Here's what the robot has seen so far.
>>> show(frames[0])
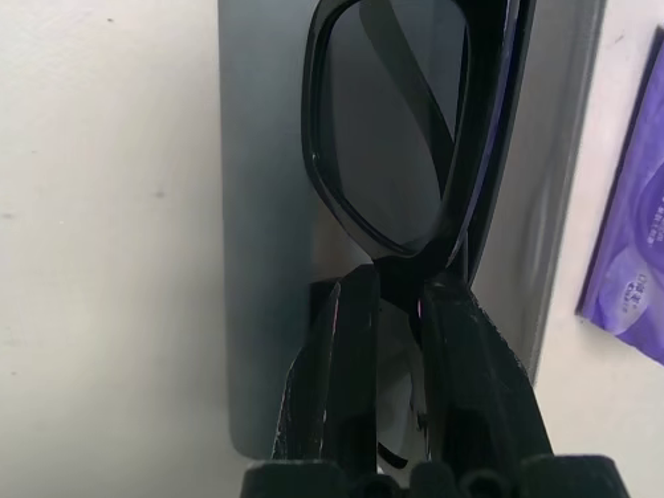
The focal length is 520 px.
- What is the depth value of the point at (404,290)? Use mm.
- 121 mm
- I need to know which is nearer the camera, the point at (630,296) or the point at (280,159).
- the point at (280,159)
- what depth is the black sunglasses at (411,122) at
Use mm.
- 113 mm
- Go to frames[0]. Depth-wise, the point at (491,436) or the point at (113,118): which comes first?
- the point at (491,436)
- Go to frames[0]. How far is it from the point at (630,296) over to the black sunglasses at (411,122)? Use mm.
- 134 mm
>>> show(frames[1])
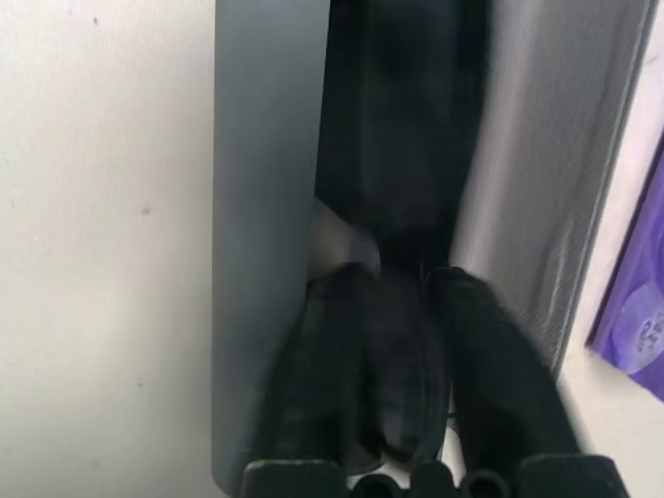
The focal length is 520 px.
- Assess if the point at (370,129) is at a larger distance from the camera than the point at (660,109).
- no
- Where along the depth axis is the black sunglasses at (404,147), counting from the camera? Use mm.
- 138 mm
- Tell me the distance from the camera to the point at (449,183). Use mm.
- 144 mm
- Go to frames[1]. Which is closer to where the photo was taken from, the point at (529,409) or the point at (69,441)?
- the point at (529,409)
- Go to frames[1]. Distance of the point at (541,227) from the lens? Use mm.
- 134 mm
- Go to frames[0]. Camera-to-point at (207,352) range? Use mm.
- 172 mm
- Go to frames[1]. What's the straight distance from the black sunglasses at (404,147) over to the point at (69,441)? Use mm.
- 130 mm
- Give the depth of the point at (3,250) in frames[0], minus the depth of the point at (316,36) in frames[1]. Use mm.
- 32 mm
